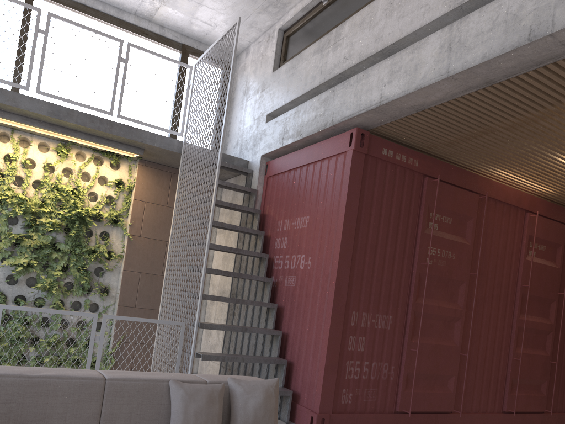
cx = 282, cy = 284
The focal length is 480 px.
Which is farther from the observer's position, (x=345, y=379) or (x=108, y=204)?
(x=108, y=204)

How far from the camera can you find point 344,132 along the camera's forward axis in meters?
5.04

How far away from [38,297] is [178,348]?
2549 millimetres

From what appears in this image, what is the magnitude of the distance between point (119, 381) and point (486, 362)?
4.84 metres

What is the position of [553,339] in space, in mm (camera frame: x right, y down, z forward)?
(3755, 761, 6714)

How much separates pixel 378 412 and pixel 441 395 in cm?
93

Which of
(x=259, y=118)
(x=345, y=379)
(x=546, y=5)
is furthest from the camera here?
(x=259, y=118)

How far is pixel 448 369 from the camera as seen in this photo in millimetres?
5665

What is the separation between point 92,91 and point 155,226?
2.00 metres

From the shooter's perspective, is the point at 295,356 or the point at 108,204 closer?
the point at 295,356

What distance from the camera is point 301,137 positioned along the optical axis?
559cm

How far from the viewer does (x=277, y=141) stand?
6110 mm

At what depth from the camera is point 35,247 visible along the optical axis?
628 cm

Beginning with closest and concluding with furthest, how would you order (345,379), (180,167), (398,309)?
(345,379) < (398,309) < (180,167)

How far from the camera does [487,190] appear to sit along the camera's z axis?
5929 millimetres

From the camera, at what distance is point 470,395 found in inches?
234

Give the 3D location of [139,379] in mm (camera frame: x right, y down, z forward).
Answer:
(-840, 554, 2851)

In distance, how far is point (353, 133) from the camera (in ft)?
16.0

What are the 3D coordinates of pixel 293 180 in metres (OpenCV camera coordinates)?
(0.14, -1.26, 5.86)

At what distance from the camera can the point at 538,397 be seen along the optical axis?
659 centimetres

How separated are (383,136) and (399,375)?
2602 mm

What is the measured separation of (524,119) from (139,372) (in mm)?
3889
